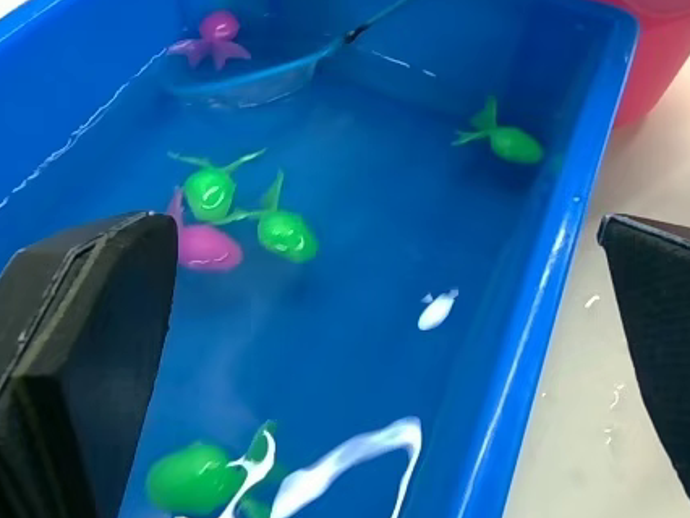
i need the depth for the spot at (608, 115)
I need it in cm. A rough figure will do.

21 centimetres

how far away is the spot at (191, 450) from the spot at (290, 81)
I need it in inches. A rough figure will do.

7 inches

